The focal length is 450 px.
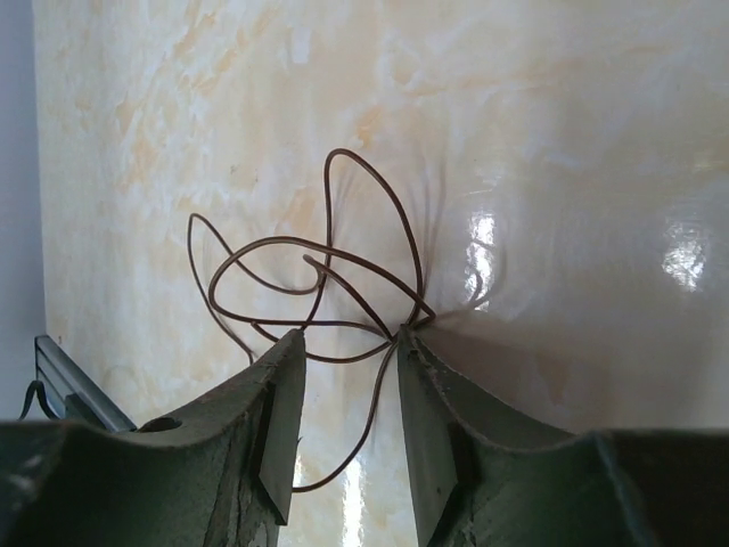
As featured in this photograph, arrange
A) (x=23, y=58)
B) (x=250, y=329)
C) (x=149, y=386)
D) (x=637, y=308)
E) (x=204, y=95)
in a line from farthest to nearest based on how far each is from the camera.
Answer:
(x=23, y=58) → (x=149, y=386) → (x=204, y=95) → (x=250, y=329) → (x=637, y=308)

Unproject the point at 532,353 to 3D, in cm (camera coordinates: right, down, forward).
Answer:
(4.6, 2.1, 12.1)

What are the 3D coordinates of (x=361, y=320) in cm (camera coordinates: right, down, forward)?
(-0.1, 1.6, 16.7)

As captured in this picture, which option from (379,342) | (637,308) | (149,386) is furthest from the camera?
(149,386)

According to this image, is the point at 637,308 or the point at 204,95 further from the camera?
the point at 204,95

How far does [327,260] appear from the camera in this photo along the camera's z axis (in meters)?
0.179

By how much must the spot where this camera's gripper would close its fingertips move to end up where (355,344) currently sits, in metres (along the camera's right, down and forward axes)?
(0.000, 0.005, 0.021)

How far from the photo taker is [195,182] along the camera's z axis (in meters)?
0.257

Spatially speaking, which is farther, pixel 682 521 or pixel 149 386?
pixel 149 386

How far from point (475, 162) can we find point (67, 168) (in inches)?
18.97

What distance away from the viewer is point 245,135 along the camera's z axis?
0.217m

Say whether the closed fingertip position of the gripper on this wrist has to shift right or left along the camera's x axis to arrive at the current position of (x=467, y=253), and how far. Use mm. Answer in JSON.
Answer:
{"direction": "right", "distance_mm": 35}

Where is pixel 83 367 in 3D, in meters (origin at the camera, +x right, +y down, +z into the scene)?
(-0.294, 0.094, 0.463)

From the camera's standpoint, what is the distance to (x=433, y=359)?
0.372 ft

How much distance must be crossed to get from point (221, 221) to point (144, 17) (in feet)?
0.571

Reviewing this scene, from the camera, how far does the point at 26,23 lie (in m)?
0.576

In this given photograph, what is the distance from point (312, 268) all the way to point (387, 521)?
101mm

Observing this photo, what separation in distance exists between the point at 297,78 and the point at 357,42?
0.035m

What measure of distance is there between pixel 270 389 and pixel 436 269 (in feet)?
0.227

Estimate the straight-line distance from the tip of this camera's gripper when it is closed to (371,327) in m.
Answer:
0.016

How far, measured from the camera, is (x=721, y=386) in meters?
0.093

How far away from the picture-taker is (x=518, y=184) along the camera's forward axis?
12.1cm

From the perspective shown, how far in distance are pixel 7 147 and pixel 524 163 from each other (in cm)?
70.4

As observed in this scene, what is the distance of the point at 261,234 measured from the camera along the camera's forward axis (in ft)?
0.695

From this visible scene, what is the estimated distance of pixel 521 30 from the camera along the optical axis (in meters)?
0.118

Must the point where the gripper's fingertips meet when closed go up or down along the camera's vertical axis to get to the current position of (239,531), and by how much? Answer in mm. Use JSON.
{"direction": "down", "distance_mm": 19}

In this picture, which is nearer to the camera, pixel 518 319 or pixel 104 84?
pixel 518 319
